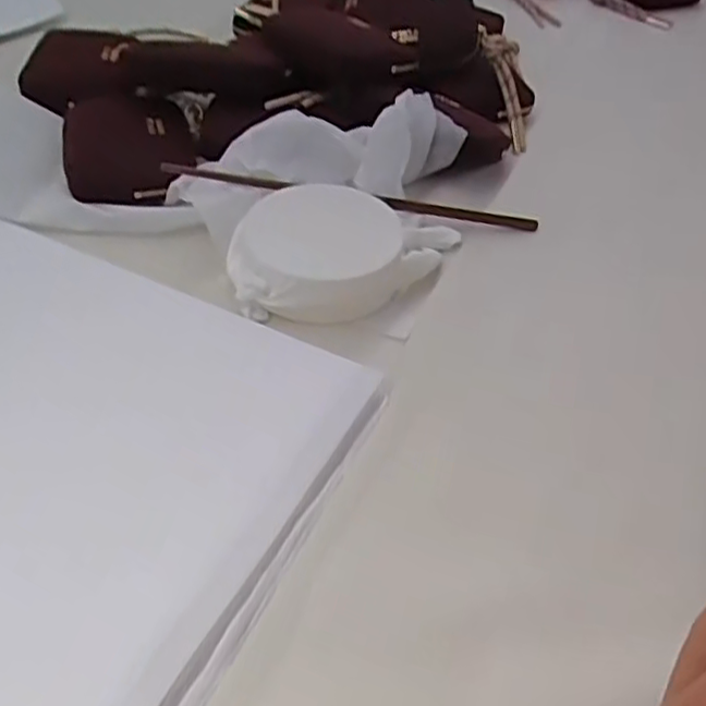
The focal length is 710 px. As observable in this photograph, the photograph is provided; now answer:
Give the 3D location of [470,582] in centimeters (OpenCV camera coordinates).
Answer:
(5.1, 10.1, 31.4)

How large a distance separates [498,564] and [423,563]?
34 millimetres

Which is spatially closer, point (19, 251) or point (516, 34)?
point (19, 251)

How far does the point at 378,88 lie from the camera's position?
1.799 feet

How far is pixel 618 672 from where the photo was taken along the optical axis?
283 mm

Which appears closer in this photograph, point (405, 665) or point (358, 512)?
point (405, 665)

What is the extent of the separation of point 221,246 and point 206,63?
0.656 ft

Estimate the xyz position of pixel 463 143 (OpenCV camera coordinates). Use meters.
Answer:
(0.078, -0.147, 0.502)

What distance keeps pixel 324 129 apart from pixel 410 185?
2.83 inches

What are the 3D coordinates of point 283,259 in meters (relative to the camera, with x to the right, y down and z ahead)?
(-0.039, -0.052, 0.402)

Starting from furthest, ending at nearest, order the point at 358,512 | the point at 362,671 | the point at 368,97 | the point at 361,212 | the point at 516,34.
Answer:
the point at 516,34 > the point at 368,97 > the point at 361,212 > the point at 358,512 > the point at 362,671

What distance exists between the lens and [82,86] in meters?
0.547

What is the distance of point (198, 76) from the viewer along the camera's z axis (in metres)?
0.539

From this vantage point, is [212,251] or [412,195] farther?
[412,195]

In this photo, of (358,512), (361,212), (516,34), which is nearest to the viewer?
(358,512)

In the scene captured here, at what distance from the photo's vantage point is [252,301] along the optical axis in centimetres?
40.5

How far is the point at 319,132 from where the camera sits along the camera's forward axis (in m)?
0.473

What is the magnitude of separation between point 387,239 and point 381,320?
0.051m

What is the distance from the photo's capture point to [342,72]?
0.569 m

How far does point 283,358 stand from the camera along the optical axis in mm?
397

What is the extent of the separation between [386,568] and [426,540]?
0.024m

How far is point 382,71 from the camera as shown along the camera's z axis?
54.5 cm

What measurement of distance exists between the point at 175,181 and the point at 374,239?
142 millimetres
